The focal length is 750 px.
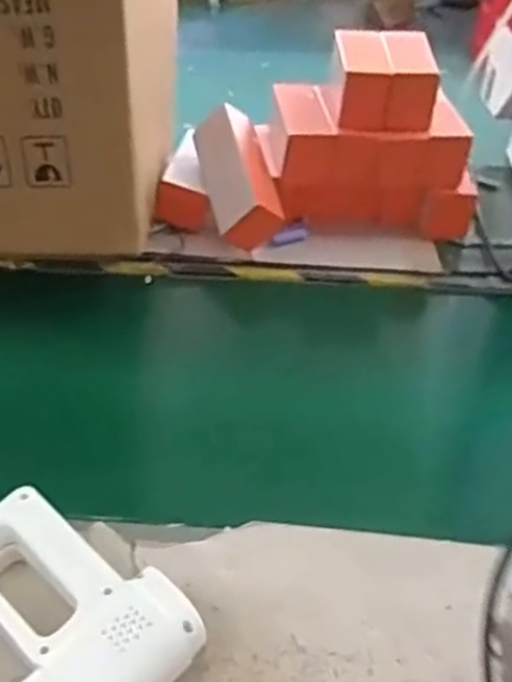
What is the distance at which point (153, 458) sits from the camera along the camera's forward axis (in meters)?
0.935

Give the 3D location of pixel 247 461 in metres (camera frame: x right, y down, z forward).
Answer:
(-0.011, 0.152, 0.937)

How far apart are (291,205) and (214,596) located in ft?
1.946

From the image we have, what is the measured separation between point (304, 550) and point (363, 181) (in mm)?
564

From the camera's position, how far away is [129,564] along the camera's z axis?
1.866 feet

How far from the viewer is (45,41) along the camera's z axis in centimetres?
75.8

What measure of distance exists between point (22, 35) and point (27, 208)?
0.551 feet

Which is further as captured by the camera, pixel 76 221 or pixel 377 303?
pixel 377 303

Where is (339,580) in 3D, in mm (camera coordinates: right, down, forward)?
(66, 189, 580)

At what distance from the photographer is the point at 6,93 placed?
0.776 meters

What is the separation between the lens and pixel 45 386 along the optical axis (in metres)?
0.918

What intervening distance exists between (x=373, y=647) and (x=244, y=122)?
694mm

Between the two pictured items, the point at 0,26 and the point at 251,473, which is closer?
the point at 0,26

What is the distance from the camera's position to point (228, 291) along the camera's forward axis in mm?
961

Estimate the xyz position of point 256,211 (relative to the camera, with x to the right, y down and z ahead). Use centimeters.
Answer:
(-0.2, -15.1, 93.9)

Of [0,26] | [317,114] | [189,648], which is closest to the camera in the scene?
[189,648]

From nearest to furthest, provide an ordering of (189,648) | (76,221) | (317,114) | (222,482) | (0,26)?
(189,648) < (0,26) < (76,221) < (222,482) < (317,114)

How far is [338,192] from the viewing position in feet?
3.338

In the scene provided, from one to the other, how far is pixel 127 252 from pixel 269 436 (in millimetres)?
281

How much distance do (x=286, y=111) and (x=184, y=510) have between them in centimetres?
53.0

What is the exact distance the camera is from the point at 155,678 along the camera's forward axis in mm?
461

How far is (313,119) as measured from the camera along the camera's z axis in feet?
3.335
